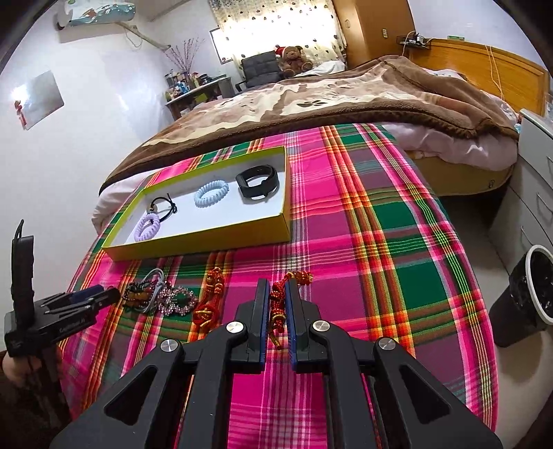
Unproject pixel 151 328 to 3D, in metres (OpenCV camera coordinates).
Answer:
(-0.121, 0.094, 0.167)

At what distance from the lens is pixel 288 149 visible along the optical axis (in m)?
0.34

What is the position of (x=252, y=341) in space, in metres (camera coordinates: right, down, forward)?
(-0.008, 0.040, 0.071)

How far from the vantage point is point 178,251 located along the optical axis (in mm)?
221

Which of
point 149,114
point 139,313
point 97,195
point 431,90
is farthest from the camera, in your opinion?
point 149,114

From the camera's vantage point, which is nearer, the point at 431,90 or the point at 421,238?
the point at 421,238

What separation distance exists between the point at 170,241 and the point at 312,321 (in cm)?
18.1

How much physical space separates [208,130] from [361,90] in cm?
80.0

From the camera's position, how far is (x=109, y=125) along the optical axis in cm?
122.8

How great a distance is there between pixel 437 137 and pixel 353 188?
43.2 cm

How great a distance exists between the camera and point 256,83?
6.494 feet

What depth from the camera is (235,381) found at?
4.75 inches

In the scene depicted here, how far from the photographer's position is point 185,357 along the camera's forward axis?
61 millimetres

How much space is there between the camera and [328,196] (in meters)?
0.23

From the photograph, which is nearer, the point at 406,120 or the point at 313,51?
the point at 406,120

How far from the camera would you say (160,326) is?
0.17 metres

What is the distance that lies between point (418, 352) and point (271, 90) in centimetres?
157.7

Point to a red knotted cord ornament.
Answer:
(277, 304)
